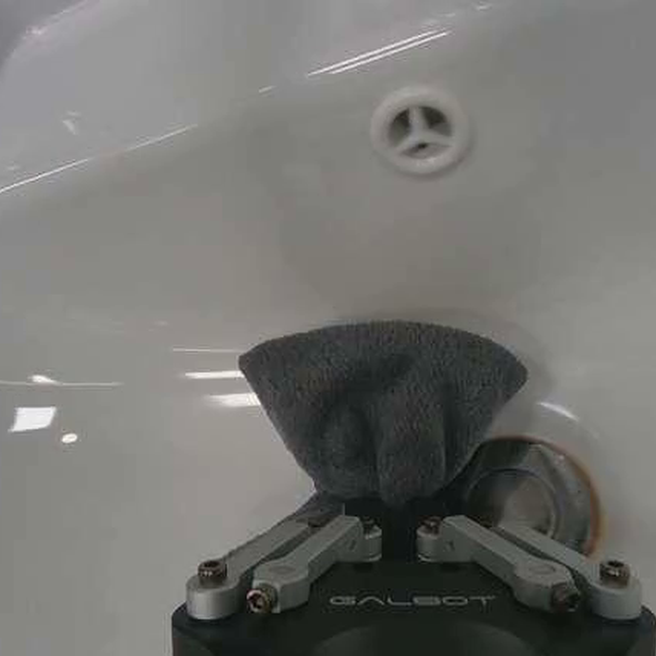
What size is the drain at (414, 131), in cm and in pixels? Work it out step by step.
Actual span ~ 2.9 cm
Edges: (371, 131), (469, 131)
Span in the image = 469 - 371 = 98 px
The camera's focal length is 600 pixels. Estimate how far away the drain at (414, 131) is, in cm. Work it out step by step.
Depth = focal length * actual span / span in the image = 600 * 2.9 / 98 = 17.8 cm
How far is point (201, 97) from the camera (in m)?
0.18
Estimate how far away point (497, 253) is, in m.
0.20
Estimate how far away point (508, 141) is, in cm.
17.5
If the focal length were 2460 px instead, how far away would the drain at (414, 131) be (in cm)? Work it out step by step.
Depth = focal length * actual span / span in the image = 2460 * 2.9 / 98 = 72.8 cm
